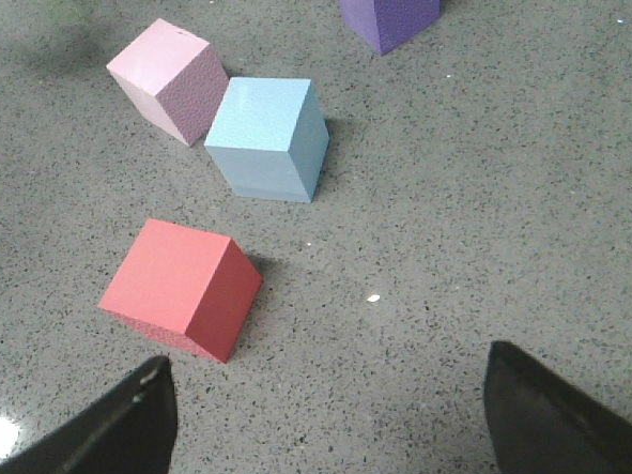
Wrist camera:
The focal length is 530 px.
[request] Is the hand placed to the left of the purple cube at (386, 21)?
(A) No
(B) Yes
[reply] (B)
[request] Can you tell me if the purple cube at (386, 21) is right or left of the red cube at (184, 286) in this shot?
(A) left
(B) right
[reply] (B)
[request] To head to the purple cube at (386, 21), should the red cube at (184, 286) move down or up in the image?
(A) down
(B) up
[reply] (B)
